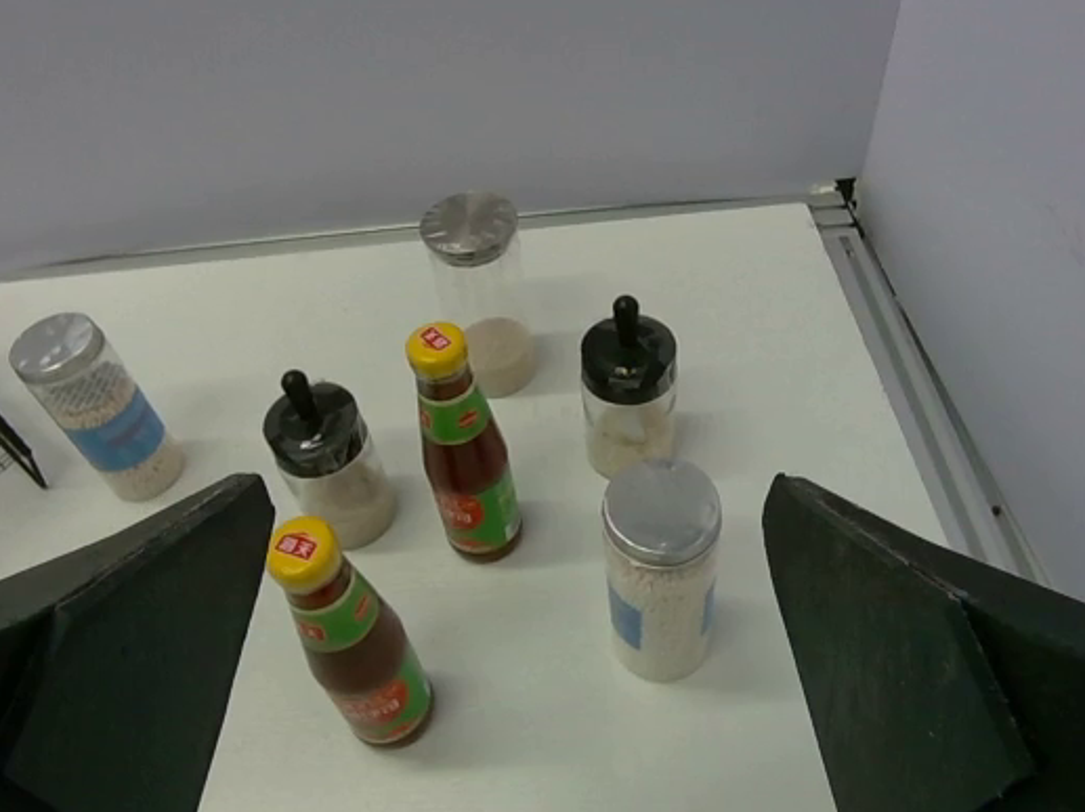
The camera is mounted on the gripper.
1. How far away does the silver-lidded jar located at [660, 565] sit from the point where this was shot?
0.392 metres.
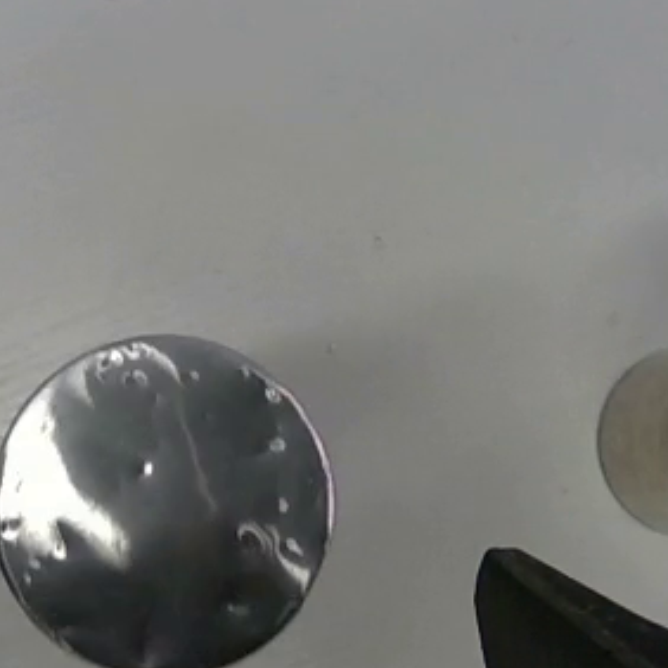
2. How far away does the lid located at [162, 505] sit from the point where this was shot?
0.147 metres.
